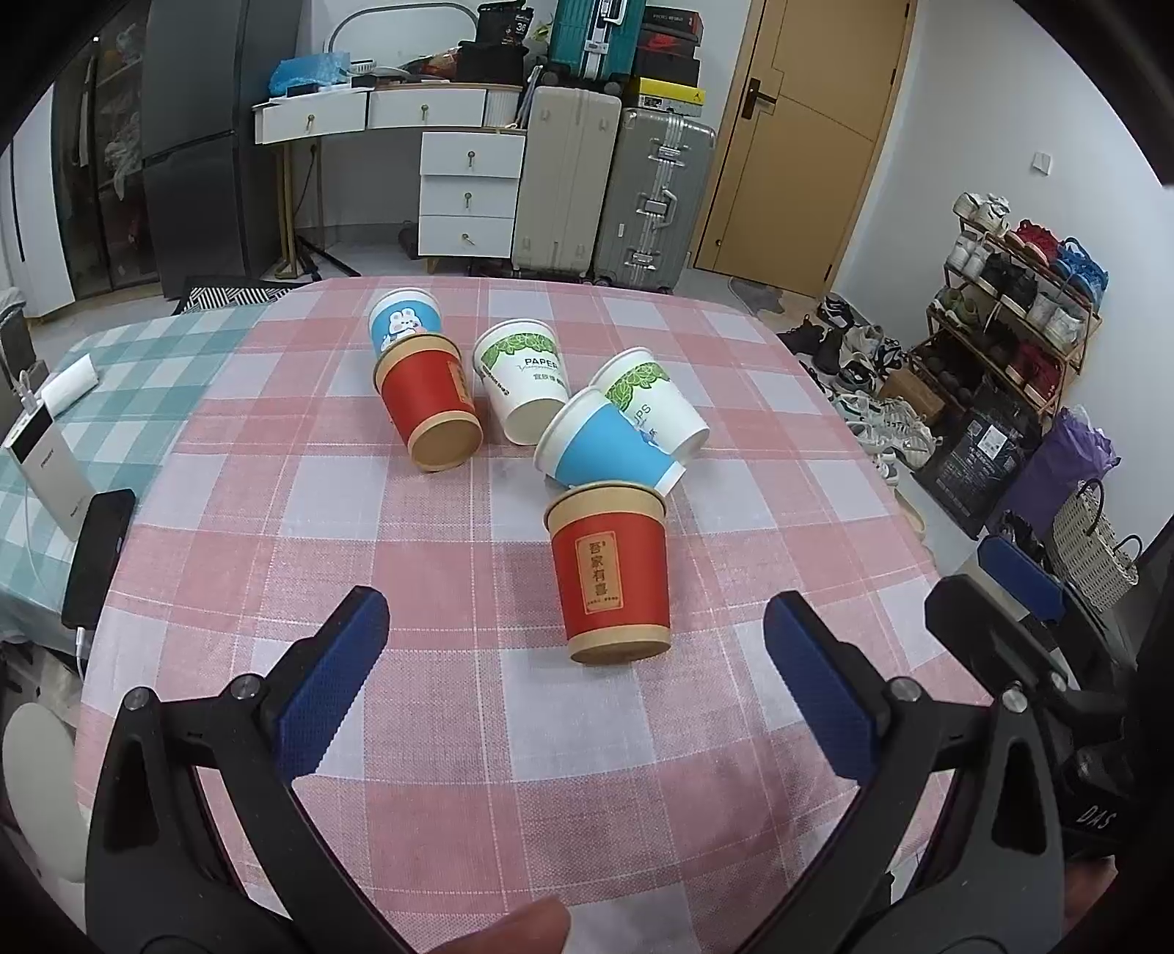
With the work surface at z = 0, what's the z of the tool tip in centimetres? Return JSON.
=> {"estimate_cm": 13}
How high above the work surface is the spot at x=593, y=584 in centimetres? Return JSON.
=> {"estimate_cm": 5}
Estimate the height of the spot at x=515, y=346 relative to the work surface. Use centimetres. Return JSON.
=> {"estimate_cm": 6}
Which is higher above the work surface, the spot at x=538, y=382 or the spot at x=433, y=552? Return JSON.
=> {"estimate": "spot at x=538, y=382"}
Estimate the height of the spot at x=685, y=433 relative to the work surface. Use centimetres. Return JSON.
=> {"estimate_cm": 5}
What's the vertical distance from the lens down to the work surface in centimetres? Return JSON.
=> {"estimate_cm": 24}
